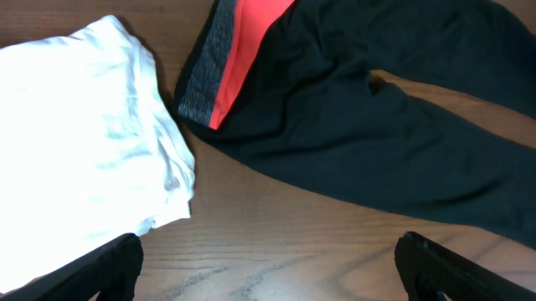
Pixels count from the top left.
Turning the photo upside down by spinning it 180 degrees, on which side would the white garment at <97, 158> appear, right or left? right
In the picture, is moving to the white garment at <97, 158> from the centre a move towards or away from the right edge? away from
